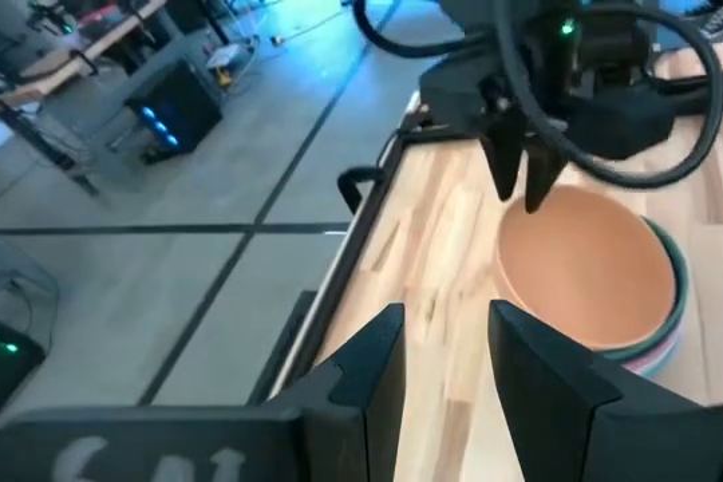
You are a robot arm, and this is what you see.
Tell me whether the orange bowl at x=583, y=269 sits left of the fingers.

no

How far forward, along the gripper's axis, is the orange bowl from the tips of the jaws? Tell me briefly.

26.7 cm.

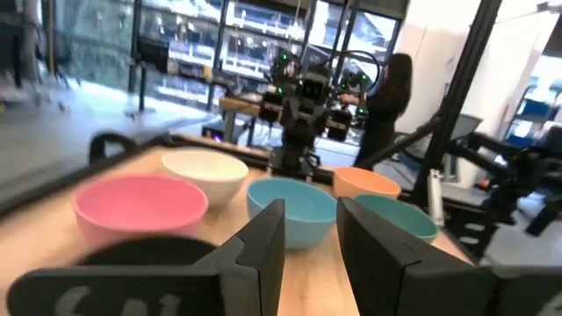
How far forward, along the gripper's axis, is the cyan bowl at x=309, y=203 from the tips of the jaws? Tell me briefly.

34.1 cm.

